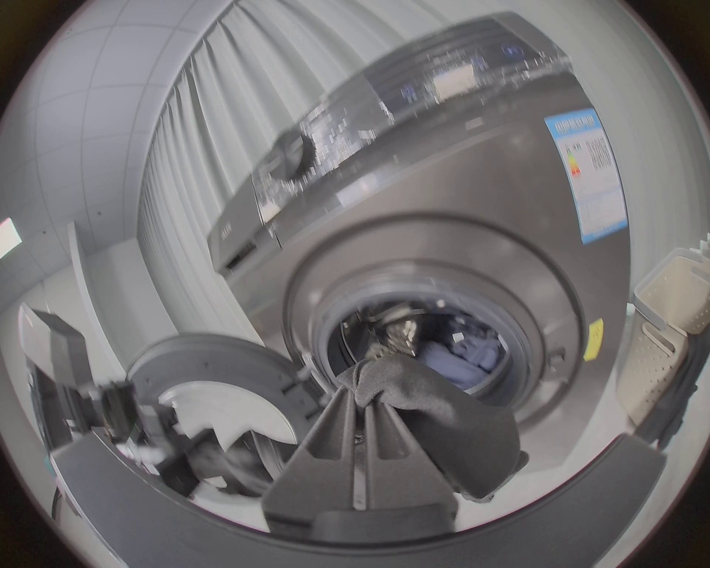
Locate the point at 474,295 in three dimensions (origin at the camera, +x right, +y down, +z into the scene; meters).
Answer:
(0.121, 0.012, 0.176)

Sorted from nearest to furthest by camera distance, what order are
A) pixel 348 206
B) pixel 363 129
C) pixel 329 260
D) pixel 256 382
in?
pixel 363 129 → pixel 348 206 → pixel 329 260 → pixel 256 382

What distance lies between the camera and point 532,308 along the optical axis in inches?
6.13

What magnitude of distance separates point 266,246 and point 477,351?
545 millimetres

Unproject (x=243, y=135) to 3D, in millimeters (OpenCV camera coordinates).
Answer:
(-609, -802, 787)

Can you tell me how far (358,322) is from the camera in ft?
2.119

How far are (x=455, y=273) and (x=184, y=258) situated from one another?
2.220m

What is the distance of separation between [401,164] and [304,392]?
37.6 cm

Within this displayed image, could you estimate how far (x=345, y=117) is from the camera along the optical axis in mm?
148

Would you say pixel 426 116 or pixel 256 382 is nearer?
pixel 426 116

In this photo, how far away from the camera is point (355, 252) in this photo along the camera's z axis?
21.7 cm

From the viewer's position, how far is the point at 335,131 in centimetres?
15.7

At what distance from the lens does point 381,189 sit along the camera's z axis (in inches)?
6.57

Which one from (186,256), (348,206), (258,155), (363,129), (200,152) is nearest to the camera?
(363,129)

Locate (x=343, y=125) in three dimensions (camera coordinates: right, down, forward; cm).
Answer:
(-1.2, -15.0, 15.2)

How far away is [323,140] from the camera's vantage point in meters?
0.165

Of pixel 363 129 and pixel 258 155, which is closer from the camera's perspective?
pixel 363 129

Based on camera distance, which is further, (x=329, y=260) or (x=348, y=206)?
(x=329, y=260)

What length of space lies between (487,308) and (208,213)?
1.564 m

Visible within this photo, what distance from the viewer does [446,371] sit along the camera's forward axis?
422mm

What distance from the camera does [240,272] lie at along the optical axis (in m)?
0.317

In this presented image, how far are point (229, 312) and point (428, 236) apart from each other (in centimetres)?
167.5

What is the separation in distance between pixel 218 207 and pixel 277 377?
1.234m
